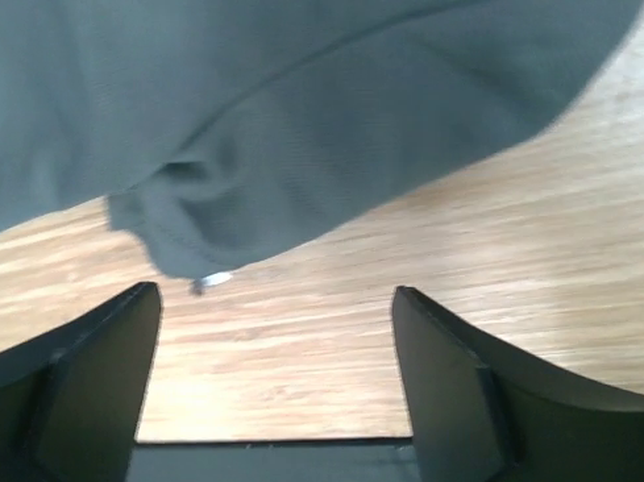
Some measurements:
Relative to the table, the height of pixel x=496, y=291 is 0.0 centimeters.
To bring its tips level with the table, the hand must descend 4.9 centimeters.
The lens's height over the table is 16.5 centimeters.
